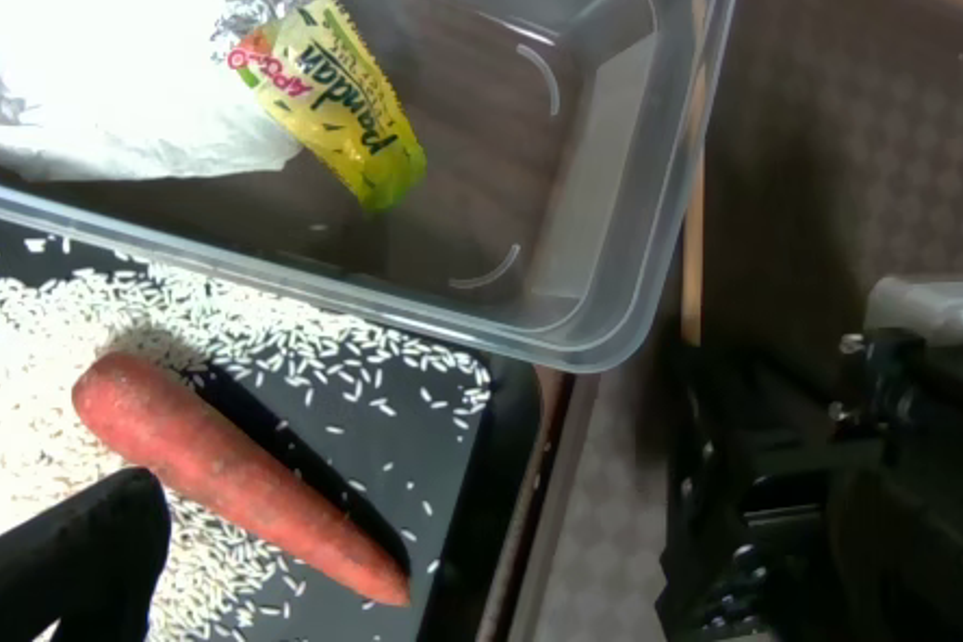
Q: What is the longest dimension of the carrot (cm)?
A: 13.4 centimeters
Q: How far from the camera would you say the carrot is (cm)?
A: 22.0 centimeters
